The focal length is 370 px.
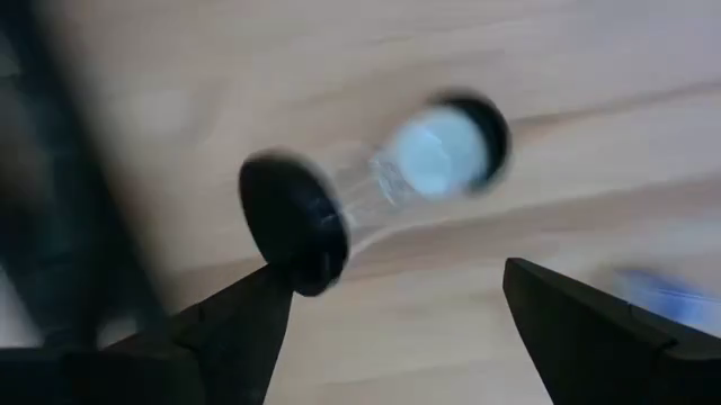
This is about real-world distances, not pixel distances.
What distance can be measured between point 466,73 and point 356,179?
72 mm

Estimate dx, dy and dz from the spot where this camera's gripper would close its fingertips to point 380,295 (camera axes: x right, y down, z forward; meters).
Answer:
(-0.001, 0.031, 0.096)

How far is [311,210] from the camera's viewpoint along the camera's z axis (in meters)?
0.11

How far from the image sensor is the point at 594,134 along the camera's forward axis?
17.5 cm

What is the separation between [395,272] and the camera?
0.657ft

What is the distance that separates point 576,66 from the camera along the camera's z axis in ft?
0.54

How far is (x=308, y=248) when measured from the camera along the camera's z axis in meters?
0.11

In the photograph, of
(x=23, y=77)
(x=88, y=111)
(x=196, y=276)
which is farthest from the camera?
(x=196, y=276)

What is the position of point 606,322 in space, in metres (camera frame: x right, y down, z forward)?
(0.045, 0.022, 0.067)

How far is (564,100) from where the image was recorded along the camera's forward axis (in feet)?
0.56

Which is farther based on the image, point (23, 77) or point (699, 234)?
point (699, 234)

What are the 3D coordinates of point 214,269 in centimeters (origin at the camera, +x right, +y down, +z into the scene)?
(-8.3, 3.5, 20.2)

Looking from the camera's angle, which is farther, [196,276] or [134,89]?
[196,276]

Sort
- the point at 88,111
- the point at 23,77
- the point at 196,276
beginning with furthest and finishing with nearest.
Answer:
the point at 196,276, the point at 88,111, the point at 23,77

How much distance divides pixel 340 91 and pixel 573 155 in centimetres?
11.8

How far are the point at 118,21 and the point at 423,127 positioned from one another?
0.15 meters

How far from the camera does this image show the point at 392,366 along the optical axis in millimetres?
221

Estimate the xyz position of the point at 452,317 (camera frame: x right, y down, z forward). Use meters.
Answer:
(0.051, 0.064, 0.209)

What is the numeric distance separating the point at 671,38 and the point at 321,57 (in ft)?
0.52

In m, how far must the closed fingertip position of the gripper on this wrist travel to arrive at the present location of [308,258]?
0.03

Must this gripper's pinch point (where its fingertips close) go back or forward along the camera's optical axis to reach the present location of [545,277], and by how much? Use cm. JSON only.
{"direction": "back", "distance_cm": 2.0}

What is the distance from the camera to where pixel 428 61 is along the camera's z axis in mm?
166

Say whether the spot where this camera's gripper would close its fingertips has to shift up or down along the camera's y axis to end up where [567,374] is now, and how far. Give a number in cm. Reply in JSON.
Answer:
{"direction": "down", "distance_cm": 1.7}

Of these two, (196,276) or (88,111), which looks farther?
(196,276)

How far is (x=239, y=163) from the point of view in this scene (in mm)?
183

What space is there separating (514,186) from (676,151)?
79mm

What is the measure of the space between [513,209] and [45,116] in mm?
221
